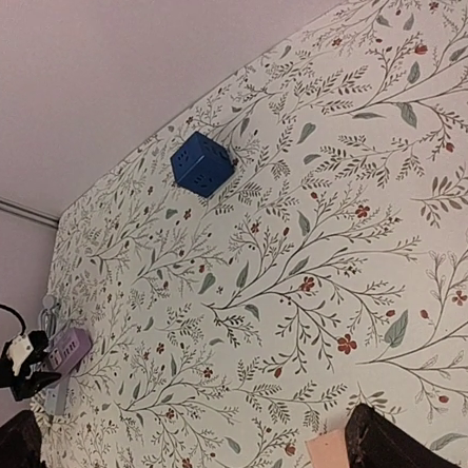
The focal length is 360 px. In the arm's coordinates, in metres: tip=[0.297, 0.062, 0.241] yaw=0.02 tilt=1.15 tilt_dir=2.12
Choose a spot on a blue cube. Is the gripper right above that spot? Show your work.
Blue cube: at (202, 166)
Where the gripper would land: (413, 398)
Offset right in the picture ≈ -0.177 m
Offset up in the picture ≈ 0.310 m
Picture right, in the arm's axes = (cos(yaw), sin(yaw)) = (cos(0.02), sin(0.02)) = (1.000, 0.020)
Picture up, in the arm's axes = (-sin(yaw), cos(yaw)) = (-0.020, 1.000)
Move = offset right * picture right + offset up * picture up = -0.177 * (1.000, 0.020) + 0.310 * (-0.020, 1.000) = (-0.183, 0.306) m
New position = tip + move = (0.297, 0.062) + (-0.183, 0.306) = (0.114, 0.368) m
Length of the move = sqrt((-0.183)^2 + 0.306^2) = 0.357 m
Lined up (within 0.02 m)? 0.357 >= 0.02, so no
